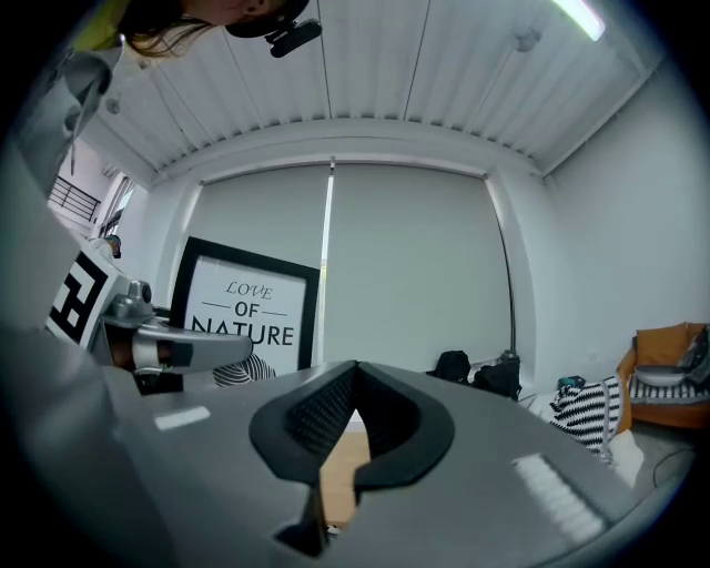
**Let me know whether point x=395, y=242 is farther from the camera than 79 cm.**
Yes

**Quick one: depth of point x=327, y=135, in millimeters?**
About 1318 mm

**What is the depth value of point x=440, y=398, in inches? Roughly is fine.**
About 2 in

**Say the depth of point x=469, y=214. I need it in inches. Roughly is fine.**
About 55 in

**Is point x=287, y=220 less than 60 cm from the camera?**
No

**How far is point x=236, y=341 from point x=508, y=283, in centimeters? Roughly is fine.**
About 196 cm

